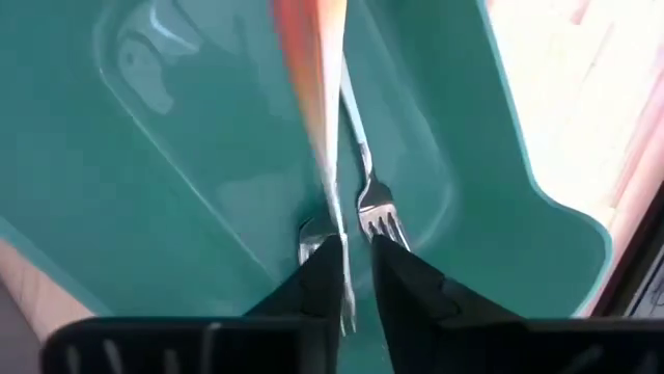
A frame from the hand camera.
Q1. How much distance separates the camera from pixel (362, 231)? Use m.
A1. 0.175 m or so.

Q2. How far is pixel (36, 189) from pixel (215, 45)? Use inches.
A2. They're about 3.5 in apart.

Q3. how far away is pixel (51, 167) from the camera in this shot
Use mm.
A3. The depth is 128 mm.

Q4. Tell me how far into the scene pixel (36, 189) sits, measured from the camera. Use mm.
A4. About 128 mm from the camera.

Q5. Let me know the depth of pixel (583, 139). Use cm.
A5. I'd estimate 22.5 cm.

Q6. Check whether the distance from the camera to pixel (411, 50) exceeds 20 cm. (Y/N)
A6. N

